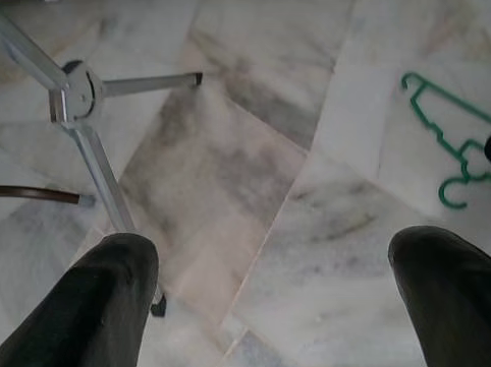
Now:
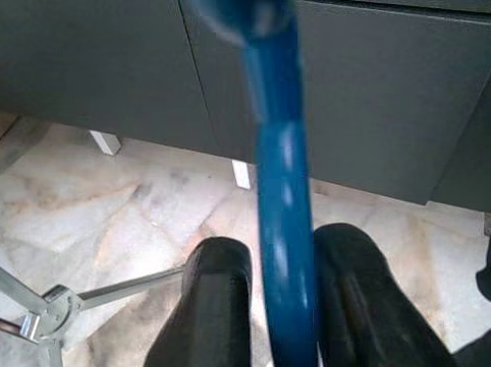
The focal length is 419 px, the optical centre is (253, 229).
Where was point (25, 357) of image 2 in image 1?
[61, 225]
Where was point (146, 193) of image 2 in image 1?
[114, 25]
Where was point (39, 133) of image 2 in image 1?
out of view
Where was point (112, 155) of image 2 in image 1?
[58, 0]
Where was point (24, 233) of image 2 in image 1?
[1, 115]
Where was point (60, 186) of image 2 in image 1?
hidden
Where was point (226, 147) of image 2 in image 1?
out of view
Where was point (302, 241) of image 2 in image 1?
moved
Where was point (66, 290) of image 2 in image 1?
[80, 63]
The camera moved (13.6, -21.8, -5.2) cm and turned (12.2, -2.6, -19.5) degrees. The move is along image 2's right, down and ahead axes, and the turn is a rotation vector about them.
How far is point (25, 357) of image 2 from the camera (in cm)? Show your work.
Match in image 1: (61, 225)
Lens distortion: small
With the camera's turn undone = (61, 225) rotated by (-12.2, 2.6, 19.5) degrees = (80, 252)
Shift in y = 252 - 357 = -105 px
Pixels from centre = 252 - 229 = 23 px
Depth = (focal length * move down - pixels from centre * move ahead) / shift = (419 * (-21.8) - 23 * (-5.2)) / (-105) = (-9134.2 - (-119.6)) / (-105) = -9014.6 / (-105) = 85.9 cm
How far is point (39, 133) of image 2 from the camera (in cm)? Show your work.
Match in image 1: out of view, so can't triangulate
Estimated depth ~ 115.6 cm
